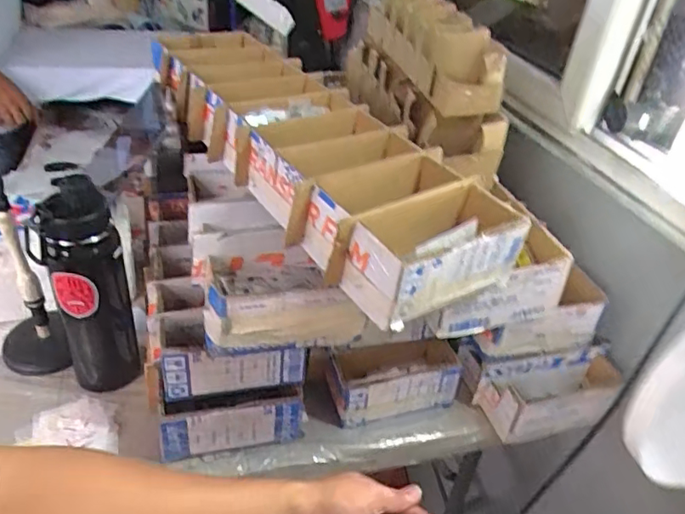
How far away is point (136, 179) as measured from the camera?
107.1cm

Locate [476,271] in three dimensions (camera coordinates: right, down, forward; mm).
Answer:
(124, 14, 518)

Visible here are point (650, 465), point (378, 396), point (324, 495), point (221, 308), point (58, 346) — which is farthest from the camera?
point (58, 346)

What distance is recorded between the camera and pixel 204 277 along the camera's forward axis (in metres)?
0.624

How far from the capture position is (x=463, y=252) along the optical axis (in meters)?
0.484

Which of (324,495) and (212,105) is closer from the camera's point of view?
(324,495)

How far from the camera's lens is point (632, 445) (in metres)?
0.217

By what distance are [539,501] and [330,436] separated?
30.5cm

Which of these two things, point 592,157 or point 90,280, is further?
point 592,157

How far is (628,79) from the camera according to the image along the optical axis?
0.806 m

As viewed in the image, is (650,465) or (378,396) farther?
(378,396)

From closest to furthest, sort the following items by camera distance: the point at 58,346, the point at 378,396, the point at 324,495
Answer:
the point at 324,495
the point at 378,396
the point at 58,346

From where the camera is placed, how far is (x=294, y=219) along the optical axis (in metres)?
0.578

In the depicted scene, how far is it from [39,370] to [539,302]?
0.639m

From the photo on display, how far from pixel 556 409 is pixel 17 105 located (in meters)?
1.269

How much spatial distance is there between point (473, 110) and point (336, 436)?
44.2 cm

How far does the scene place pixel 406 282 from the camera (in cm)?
46.4

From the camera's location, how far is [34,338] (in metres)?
0.762

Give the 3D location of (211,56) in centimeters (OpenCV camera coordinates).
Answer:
(-19.6, -29.8, 83.0)

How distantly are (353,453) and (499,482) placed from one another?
350 millimetres

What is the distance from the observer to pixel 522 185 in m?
1.004

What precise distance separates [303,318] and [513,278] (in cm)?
23.3

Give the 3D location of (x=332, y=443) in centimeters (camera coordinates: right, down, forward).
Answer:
(-1.2, 23.1, 69.1)
